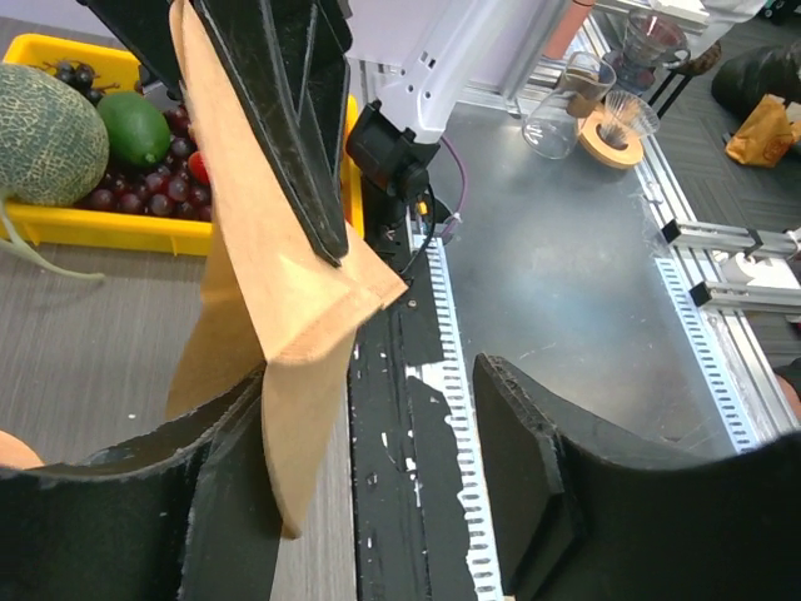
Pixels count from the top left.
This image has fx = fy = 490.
To bring the tool in line with the green melon near <54, 138>, nudge it left.
Along the tool axis, the green melon near <54, 138> sits beyond the tool tip by 27.3 centimetres.
